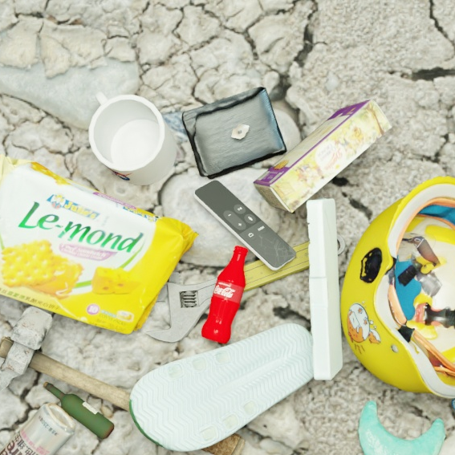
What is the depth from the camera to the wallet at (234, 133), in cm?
93.2
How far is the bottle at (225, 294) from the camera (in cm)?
89.8
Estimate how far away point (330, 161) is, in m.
0.84
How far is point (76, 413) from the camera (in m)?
0.92
